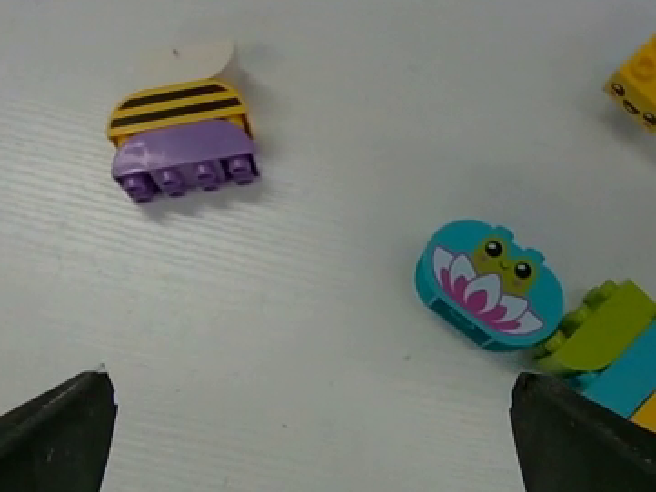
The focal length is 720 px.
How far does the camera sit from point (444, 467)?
308 millimetres

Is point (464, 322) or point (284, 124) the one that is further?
point (284, 124)

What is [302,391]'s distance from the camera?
0.317 metres

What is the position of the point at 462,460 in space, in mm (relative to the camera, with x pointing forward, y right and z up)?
(309, 59, -94)

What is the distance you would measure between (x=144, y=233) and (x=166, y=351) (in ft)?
0.186

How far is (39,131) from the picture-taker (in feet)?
1.140

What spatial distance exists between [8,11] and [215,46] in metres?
0.122

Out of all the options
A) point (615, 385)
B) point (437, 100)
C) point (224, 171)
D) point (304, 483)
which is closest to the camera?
point (615, 385)

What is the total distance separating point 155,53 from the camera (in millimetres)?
324

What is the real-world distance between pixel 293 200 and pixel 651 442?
25.0 centimetres

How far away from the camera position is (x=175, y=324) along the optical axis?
32.4 centimetres

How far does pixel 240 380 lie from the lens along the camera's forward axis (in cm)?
31.8

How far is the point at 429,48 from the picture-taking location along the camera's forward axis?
1.172 ft

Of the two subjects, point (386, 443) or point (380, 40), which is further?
point (380, 40)

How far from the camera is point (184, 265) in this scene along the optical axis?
33.1 centimetres

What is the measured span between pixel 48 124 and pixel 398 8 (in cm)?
18.2

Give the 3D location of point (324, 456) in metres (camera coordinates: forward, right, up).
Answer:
(0.309, -0.002, -0.093)

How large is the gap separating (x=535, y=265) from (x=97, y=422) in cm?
20.7

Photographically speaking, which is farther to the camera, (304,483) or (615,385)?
(304,483)

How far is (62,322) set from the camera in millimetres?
324

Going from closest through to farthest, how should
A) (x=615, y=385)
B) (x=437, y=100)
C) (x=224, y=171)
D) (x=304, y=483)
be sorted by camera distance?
(x=615, y=385), (x=304, y=483), (x=224, y=171), (x=437, y=100)

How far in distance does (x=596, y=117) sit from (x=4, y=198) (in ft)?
0.937

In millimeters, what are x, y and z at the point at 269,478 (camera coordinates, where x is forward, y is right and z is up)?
(307, -25, -102)
